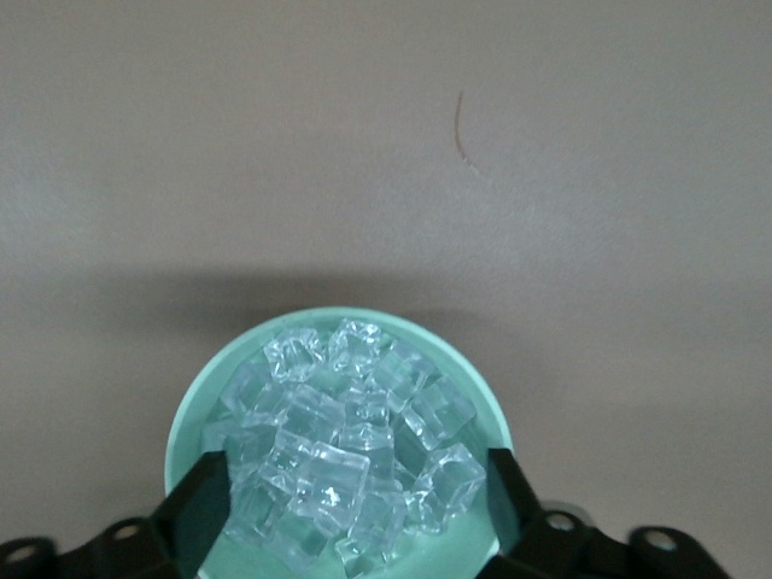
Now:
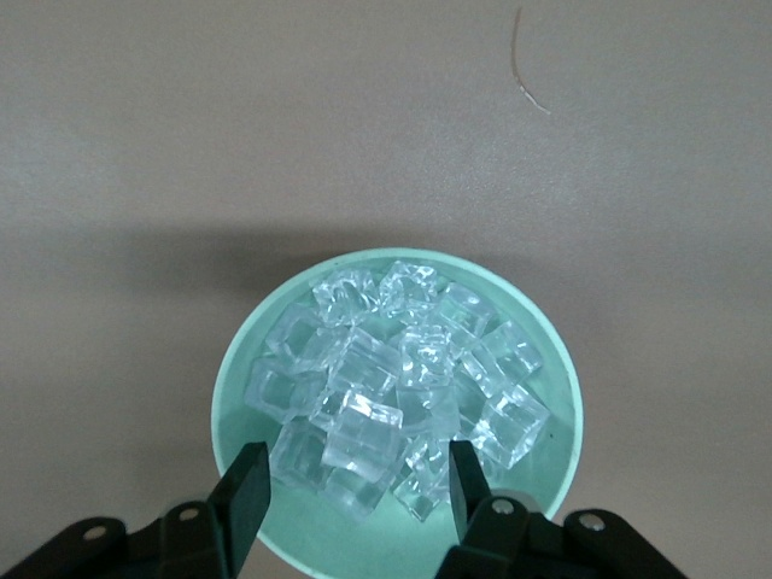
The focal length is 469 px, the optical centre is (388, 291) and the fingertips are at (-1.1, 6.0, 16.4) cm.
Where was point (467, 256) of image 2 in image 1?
[413, 314]
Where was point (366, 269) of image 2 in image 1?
[313, 328]
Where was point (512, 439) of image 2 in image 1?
[448, 494]
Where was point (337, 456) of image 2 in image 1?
[283, 507]
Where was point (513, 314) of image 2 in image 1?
[451, 370]
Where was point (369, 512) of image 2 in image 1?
[312, 560]
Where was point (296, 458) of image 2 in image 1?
[244, 509]
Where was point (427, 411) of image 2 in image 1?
[369, 465]
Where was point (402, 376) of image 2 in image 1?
[345, 430]
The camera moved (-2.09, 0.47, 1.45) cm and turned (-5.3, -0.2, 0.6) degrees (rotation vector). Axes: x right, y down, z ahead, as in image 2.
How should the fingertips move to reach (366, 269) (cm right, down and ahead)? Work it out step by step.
Same point in image 1: (313, 328)
Lens distortion: small
Corrected for the turn = (313, 328) rotated by (5.3, 0.2, -0.6) degrees = (315, 285)
Shift in x = 315 − 366 = -51 px
Pixels from centre = 315 − 388 = -73 px
Depth = (focal length × move right − pixels from centre × move ahead) / shift = (469 × (-2.09) − (-73) × 1.45) / (-51) = (-980.21 − (-105.85)) / (-51) = -874.36 / (-51) = 17.1 cm
Right of the camera = (x − centre x) × depth / focal length = (366 − 388) × 17.1 / 469 = -0.8 cm
Down from the camera = (y − centre y) × depth / focal length = (269 − 291) × 17.1 / 469 = -0.8 cm
Offset = (right, down, depth) − fingertips = (-0.8, -0.8, 17.1) − (-1.1, 6.0, 16.4) = (0.3, -6.8, 0.7) cm
Between the fingers? no
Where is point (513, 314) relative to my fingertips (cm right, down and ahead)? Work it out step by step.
Same point in image 1: (451, 370)
Lens distortion: small
Corrected for the turn = (451, 370) rotated by (5.3, 0.2, -0.6) degrees = (453, 325)
Shift in x = 453 − 513 = -60 px
Pixels from centre = 453 − 388 = 65 px
Depth = (focal length × move right − pixels from centre × move ahead) / shift = (469 × (-2.09) − 65 × 1.45) / (-60) = (-980.21 − 94.25) / (-60) = -1074.46 / (-60) = 17.9 cm
Right of the camera = (x − centre x) × depth / focal length = (513 − 388) × 17.9 / 469 = 4.8 cm
Down from the camera = (y − centre y) × depth / focal length = (314 − 291) × 17.9 / 469 = 0.9 cm
Offset = (right, down, depth) − fingertips = (4.8, 0.9, 17.9) − (-1.1, 6.0, 16.4) = (5.9, -5.1, 1.5) cm
Between the fingers? no
